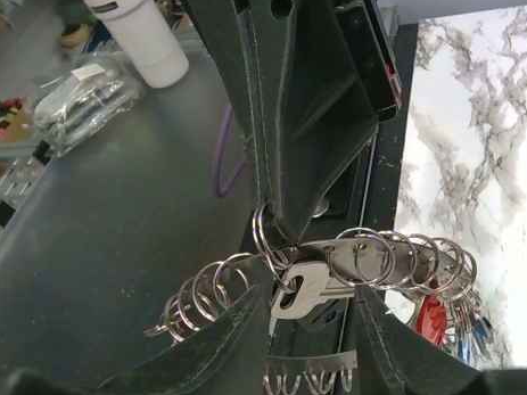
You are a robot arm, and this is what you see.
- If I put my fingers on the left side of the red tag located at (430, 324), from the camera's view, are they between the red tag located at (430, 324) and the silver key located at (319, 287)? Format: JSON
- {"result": "yes"}
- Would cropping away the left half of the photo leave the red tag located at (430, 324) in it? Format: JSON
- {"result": "yes"}
